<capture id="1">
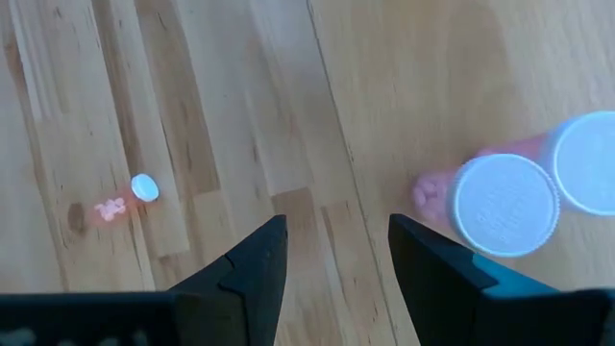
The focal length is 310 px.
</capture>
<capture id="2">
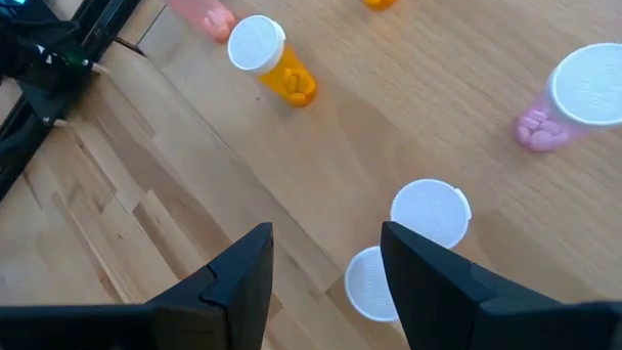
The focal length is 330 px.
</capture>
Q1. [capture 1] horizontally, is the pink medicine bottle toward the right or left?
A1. Left

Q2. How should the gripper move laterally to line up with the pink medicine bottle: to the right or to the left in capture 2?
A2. Right

